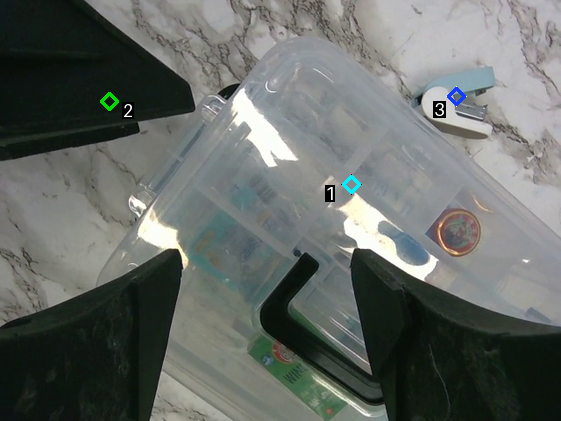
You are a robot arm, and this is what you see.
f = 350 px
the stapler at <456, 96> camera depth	27 centimeters
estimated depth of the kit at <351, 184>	16 centimeters
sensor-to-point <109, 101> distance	12 centimeters
